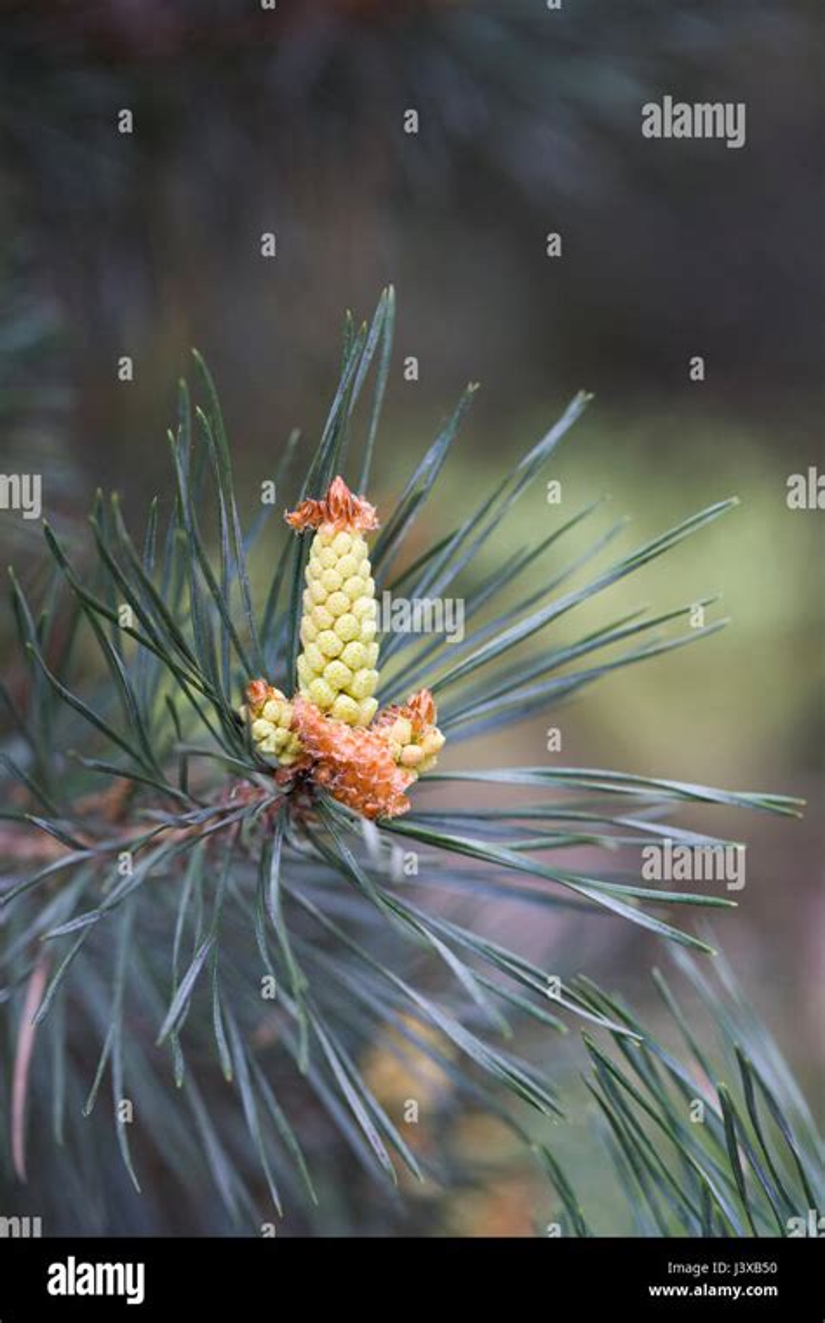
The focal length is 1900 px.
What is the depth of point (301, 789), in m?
0.228
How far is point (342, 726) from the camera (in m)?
0.220
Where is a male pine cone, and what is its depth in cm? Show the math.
Position in the image: (342, 676)
Endpoints: (335, 481), (366, 815)
Size in the image = √((366 − 335)² + (815 − 481)²) = 335 px
True size ≈ 3.9 cm
Distance from the camera = focal length × true size / size in the image = 1900 × 3.9 / 335 = 22.1 cm
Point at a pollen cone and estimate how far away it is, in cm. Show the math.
Position in the image: (338, 608)
Endpoints: (335, 479), (347, 725)
Size in the image = √((347 − 335)² + (725 − 479)²) = 246 px
True size ≈ 2.8 cm
Distance from the camera = focal length × true size / size in the image = 1900 × 2.8 / 246 = 21.6 cm
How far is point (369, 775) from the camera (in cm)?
21.9
